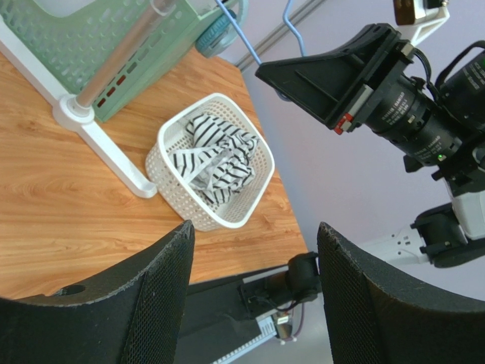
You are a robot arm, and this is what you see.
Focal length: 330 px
The gap between the jaw tips and the white perforated basket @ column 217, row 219 is about 0.44 m.
